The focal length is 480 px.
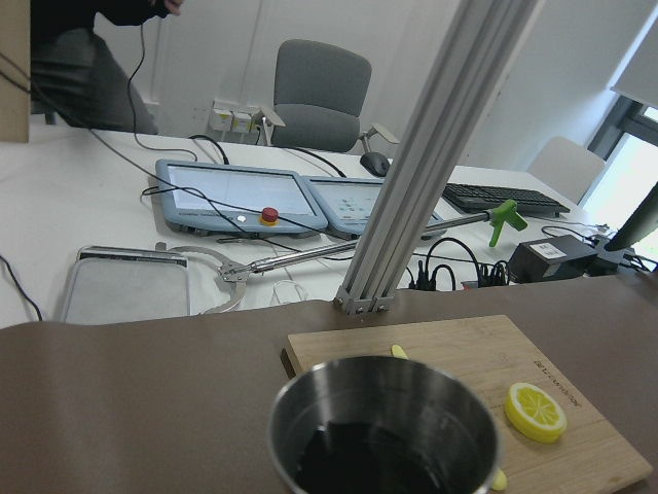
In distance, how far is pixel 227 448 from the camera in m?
0.388

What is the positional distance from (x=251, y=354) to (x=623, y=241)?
821 millimetres

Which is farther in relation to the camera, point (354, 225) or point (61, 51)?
point (61, 51)

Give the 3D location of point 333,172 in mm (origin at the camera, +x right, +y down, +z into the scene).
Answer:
(10, -195, 1205)

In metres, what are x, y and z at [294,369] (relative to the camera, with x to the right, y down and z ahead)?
(-0.035, 0.119, 0.472)

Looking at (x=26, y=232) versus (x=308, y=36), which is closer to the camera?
(x=26, y=232)

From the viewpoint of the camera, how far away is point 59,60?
1.084m

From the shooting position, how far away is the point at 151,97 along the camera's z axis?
2.227 metres

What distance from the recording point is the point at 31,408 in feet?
1.202

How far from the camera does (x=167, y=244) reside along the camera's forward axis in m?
0.761

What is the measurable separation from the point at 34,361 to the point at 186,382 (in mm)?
124

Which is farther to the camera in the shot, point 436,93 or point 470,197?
point 470,197

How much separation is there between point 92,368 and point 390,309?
13.56 inches

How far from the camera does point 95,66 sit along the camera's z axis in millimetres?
1116

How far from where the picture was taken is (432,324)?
0.588m

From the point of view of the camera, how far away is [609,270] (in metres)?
1.117

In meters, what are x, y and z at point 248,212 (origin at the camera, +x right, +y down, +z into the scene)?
(-0.145, -0.067, 0.854)

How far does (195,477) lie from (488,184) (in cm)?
134.3

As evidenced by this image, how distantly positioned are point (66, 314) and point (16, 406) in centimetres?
19.2

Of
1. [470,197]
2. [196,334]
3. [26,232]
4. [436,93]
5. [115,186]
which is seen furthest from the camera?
[470,197]

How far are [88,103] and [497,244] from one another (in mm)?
999

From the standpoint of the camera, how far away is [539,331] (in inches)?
26.59

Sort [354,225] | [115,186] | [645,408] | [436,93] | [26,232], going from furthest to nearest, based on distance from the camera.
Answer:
[354,225] → [115,186] → [26,232] → [645,408] → [436,93]
